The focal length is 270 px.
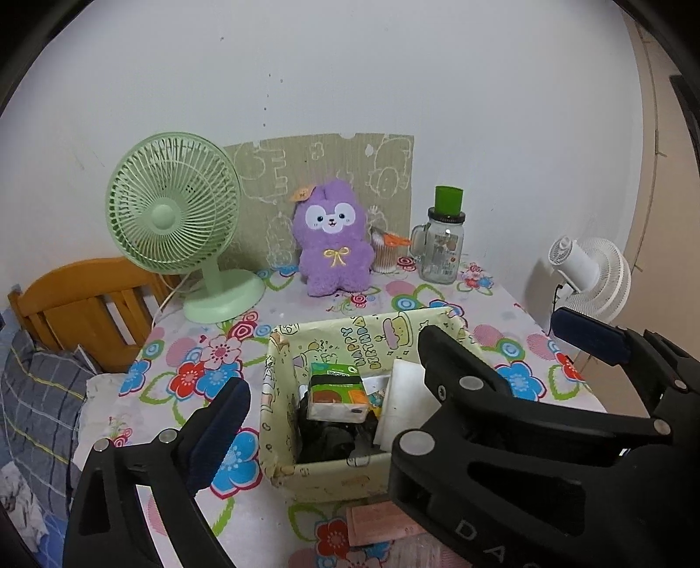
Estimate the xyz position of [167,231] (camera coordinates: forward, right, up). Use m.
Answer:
(0.286, -0.245, 0.098)

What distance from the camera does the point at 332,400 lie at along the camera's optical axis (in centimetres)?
22.6

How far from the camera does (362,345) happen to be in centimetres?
28.5

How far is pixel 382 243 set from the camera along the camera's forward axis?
0.52 m

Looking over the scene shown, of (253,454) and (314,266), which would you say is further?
(314,266)

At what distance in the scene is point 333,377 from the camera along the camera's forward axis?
26.1 centimetres

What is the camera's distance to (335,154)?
0.48 metres

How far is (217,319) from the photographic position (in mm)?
429

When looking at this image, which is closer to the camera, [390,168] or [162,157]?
[162,157]

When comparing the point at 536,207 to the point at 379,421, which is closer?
the point at 379,421

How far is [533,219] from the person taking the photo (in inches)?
24.36

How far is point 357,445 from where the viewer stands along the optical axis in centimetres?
24.6

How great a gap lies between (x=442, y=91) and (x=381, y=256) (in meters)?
0.40

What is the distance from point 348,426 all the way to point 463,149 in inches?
23.30

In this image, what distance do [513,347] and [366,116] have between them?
49.9 centimetres

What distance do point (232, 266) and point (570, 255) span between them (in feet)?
2.73

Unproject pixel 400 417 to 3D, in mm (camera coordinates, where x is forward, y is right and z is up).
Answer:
(217, 41, -97)

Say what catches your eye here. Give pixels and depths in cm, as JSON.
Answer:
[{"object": "pale yellow fabric storage box", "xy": [274, 420], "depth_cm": 18.6}, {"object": "tissue pack", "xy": [337, 396], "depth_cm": 23.2}, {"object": "purple plush", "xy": [333, 245], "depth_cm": 45.7}]
